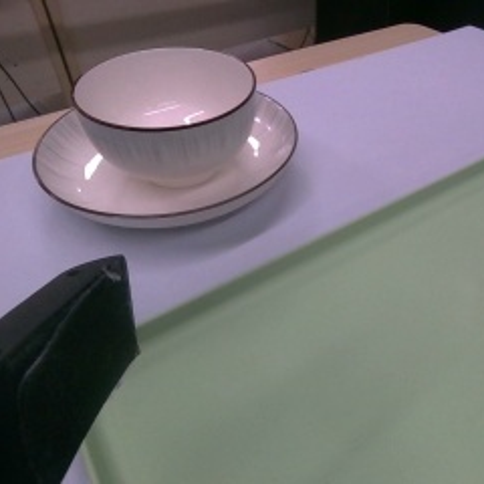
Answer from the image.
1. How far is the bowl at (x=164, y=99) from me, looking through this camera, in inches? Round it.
13
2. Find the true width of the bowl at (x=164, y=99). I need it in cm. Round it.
10
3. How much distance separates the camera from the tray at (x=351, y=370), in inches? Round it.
8
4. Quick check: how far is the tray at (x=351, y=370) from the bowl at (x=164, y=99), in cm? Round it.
24
